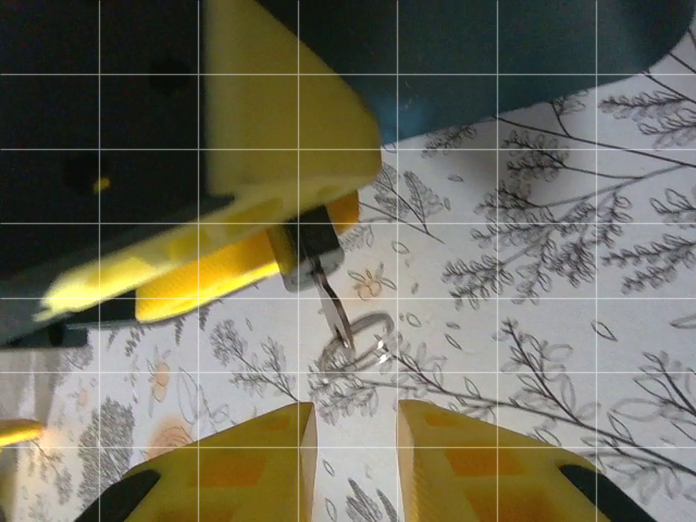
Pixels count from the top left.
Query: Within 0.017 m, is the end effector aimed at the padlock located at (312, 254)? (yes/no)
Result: No
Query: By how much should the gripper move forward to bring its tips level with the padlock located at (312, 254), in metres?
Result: 0.007 m from the fingertips.
